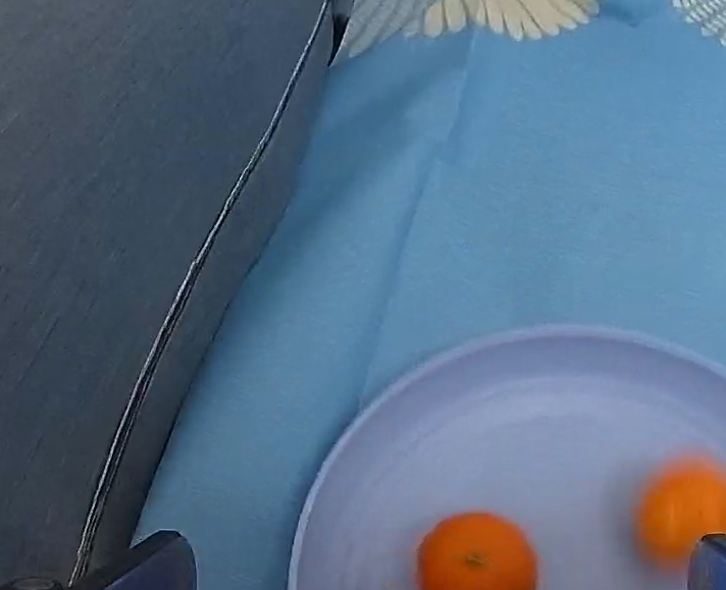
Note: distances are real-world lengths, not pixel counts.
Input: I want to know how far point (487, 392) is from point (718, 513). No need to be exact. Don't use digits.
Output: Nine centimetres.
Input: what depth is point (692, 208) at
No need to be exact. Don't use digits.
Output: Thirty-five centimetres.
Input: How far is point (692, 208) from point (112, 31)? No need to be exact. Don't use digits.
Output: Twenty-eight centimetres.
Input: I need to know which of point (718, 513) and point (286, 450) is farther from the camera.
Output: Point (286, 450).
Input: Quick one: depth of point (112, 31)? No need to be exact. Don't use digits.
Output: Twenty-four centimetres.
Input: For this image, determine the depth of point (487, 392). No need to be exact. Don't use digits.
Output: Twenty-seven centimetres.
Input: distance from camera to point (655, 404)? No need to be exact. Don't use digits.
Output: Twenty-seven centimetres.
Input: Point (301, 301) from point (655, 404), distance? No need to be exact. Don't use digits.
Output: Fifteen centimetres.
